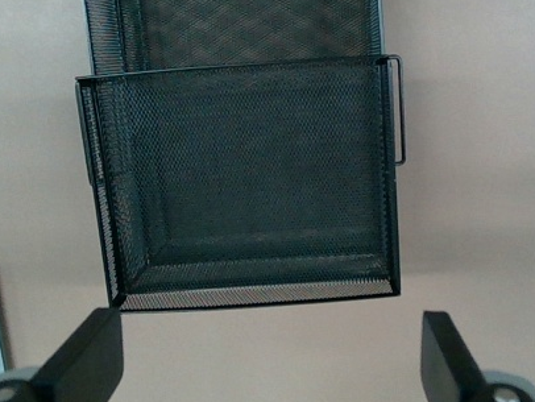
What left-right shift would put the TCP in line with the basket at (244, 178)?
left by 5.8 cm

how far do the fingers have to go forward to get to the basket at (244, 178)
39.5 cm

